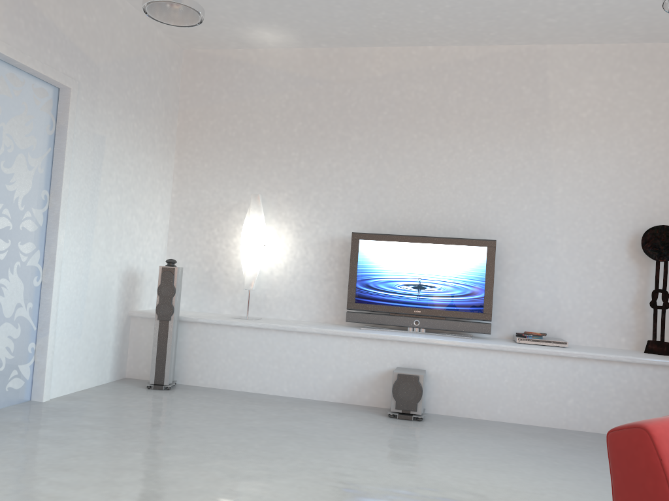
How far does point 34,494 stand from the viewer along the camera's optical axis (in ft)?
9.04

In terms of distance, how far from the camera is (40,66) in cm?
424

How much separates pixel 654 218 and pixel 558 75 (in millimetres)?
1605

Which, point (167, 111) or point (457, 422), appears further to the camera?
point (167, 111)

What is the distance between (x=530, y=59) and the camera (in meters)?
5.61

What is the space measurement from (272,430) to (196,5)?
288cm

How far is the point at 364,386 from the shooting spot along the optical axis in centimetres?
516

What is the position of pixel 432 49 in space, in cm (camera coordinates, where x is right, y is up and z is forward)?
(98, 202, 581)

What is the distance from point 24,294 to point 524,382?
405 centimetres

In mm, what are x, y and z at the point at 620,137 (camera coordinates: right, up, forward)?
(2662, 1056, 5396)

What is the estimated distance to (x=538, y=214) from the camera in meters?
5.51

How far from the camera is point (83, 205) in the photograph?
4.85 meters

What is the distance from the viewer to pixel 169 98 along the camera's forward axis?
614 cm

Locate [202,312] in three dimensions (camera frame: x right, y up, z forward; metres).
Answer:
(-1.40, -0.65, 6.14)

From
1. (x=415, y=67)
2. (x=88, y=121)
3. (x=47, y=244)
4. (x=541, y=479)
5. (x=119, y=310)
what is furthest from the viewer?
(x=415, y=67)

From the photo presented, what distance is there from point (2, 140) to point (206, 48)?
2.80 m

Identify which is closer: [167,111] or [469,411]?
[469,411]

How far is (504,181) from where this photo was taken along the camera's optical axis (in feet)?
18.3

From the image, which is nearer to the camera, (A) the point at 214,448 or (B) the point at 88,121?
(A) the point at 214,448

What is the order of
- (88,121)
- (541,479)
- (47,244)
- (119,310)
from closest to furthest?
(541,479)
(47,244)
(88,121)
(119,310)

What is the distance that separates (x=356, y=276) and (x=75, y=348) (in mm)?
2557

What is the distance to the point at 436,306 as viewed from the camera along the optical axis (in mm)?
5418

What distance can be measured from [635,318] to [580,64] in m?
2.44
